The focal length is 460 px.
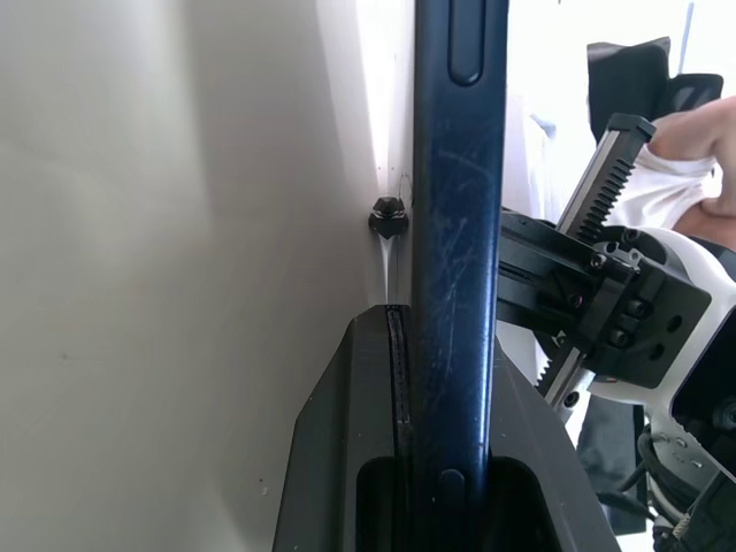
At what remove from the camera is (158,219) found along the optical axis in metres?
0.08

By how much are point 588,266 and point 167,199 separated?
109 millimetres

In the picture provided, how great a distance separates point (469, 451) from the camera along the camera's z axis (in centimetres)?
5.6

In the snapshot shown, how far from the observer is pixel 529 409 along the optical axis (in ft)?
0.22

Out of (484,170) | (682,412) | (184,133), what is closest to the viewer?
(484,170)

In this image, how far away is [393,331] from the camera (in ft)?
0.25

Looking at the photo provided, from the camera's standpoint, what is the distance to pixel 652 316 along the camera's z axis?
0.12m

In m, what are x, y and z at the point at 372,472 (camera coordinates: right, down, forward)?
(0.000, 0.025, 0.057)

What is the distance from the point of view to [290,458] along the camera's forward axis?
6.1 cm

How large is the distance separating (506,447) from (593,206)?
0.11 meters

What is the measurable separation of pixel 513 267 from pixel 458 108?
0.251 feet

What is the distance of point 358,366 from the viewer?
6.9 cm

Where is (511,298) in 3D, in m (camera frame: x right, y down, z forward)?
(0.040, 0.005, 0.127)

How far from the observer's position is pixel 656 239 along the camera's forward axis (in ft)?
0.43

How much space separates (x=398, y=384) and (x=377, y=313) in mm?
17

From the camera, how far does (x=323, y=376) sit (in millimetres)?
70

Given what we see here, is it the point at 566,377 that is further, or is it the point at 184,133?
the point at 566,377

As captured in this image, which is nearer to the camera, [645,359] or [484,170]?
[484,170]

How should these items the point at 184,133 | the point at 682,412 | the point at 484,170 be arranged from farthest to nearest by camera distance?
1. the point at 682,412
2. the point at 184,133
3. the point at 484,170

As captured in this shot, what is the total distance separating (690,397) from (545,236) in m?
0.06

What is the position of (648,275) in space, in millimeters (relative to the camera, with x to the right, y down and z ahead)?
(76, -1, 122)

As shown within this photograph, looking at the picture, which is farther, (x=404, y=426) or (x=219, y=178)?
(x=219, y=178)

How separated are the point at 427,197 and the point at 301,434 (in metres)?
0.04
